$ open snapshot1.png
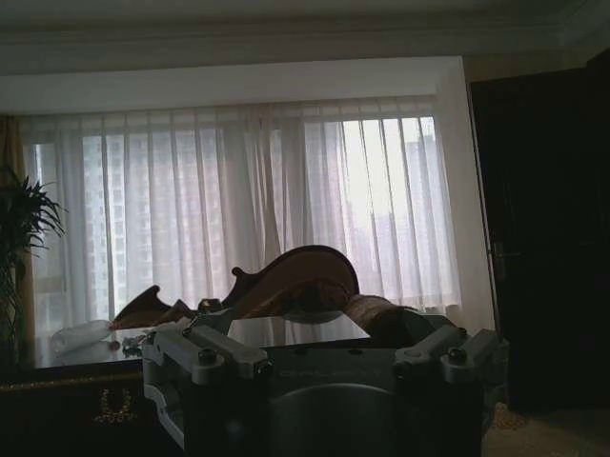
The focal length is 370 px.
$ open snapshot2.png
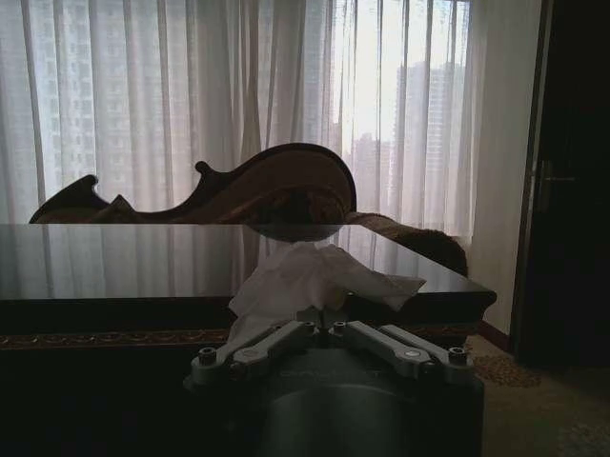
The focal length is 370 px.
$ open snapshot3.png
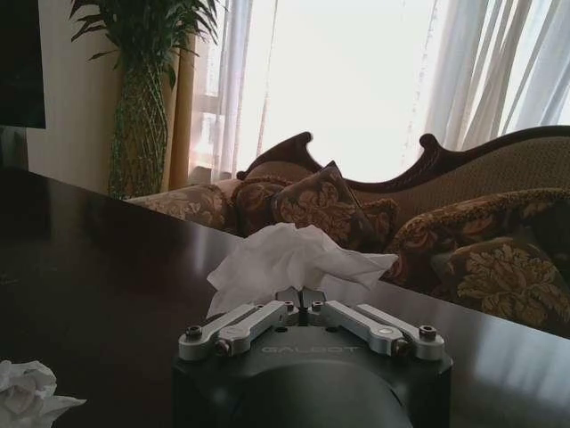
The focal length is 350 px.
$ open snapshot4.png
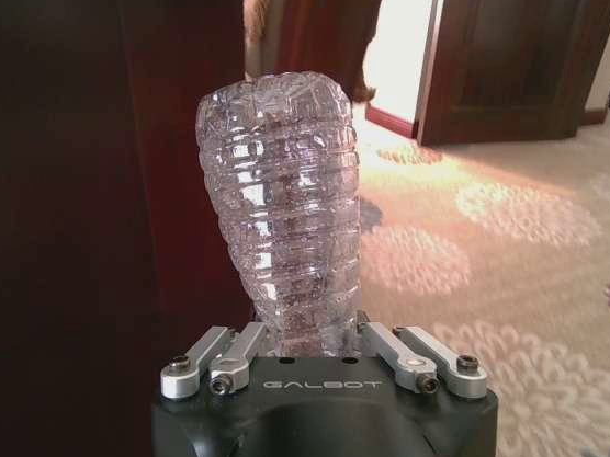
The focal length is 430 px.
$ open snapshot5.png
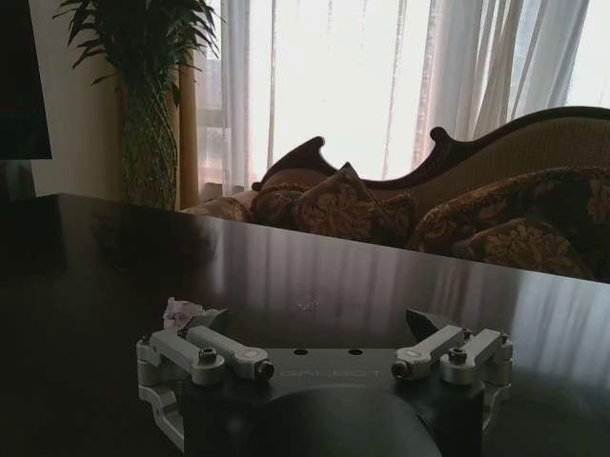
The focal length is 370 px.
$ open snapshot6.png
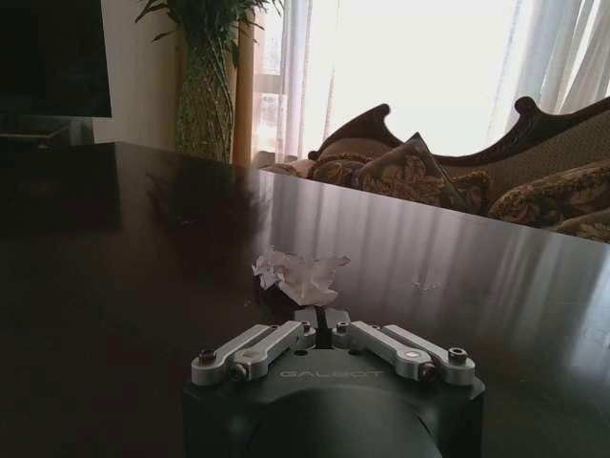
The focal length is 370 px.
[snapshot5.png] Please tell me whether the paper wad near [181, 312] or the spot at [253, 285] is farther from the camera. spot at [253, 285]
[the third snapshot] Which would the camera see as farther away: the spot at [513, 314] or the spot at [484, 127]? spot at [484, 127]
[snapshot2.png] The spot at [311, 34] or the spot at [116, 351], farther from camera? spot at [311, 34]
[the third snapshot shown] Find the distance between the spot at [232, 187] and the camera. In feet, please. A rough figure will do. 5
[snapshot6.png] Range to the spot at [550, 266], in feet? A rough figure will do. 1
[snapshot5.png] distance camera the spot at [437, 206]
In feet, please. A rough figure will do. 5
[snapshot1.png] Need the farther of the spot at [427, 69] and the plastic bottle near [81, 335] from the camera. spot at [427, 69]
